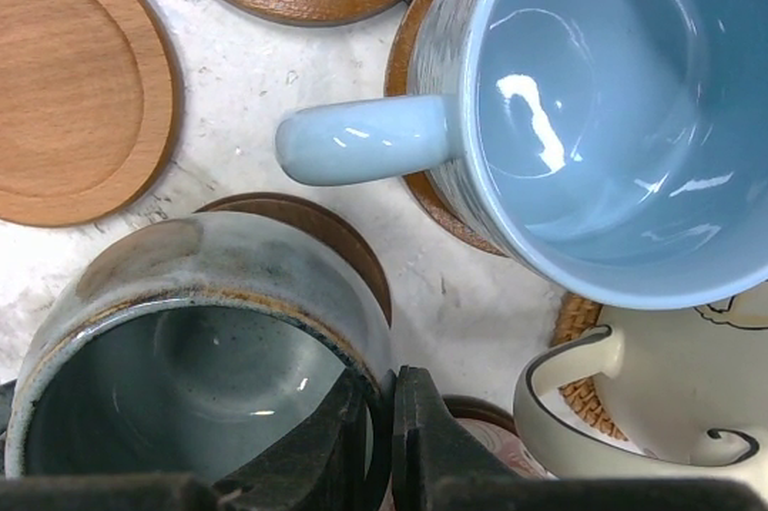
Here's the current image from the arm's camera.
The sideways correction needed to align the end effector with the grey-teal cup at [213, 326] is 5.7 cm to the left.
The axial distance from the jaws to the woven coaster at [580, 312] is 5.6 cm.
Straight-line range from the fingertips to the light blue cup at [643, 125]: 12.2 cm.
The along-axis distance from the fingertips to the grey-teal cup at [213, 326] works out to 3.1 cm.
The off-center distance of the woven coaster at [580, 312] from the gripper centerline is 7.4 cm to the right.
